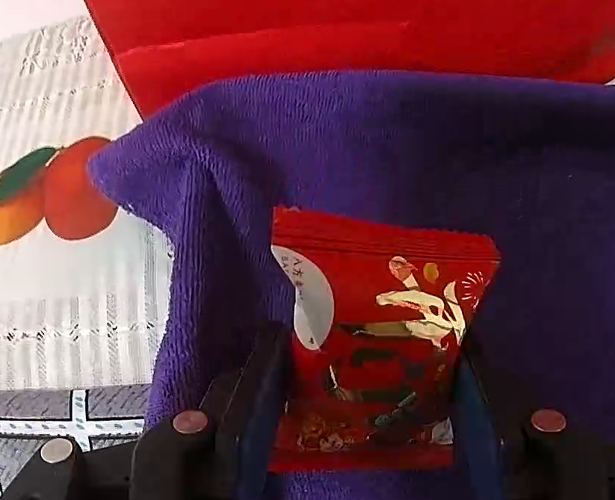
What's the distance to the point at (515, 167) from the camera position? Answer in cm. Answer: 15.7 cm.
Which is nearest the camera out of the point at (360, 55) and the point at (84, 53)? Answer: The point at (360, 55).
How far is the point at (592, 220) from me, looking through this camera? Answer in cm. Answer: 15.4 cm.
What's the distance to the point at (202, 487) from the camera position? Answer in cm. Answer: 6.8 cm.
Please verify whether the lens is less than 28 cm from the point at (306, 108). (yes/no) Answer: Yes.
